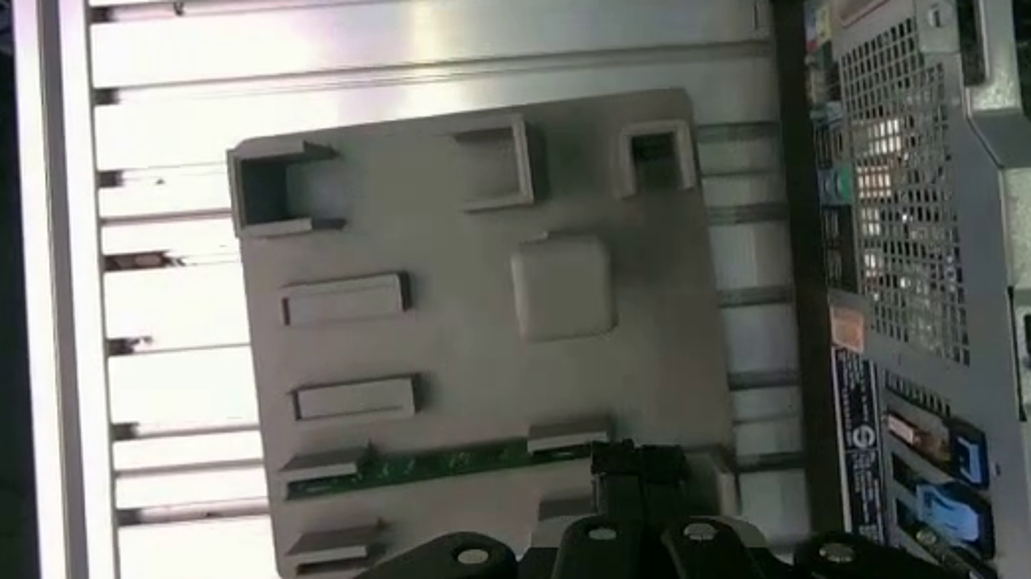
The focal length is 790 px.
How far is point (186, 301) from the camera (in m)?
0.368
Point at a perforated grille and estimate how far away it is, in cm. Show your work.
Position in the image: (895, 93)
Edges: (887, 30), (918, 347)
Apparent span = √((918 - 887)² + (347 - 30)²) = 319 px
True span ≈ 11.1 cm
Distance = focal length × true span / apparent span = 790 × 11.1 / 319 = 27.5 cm
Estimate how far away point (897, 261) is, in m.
0.280
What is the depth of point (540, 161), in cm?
35.8
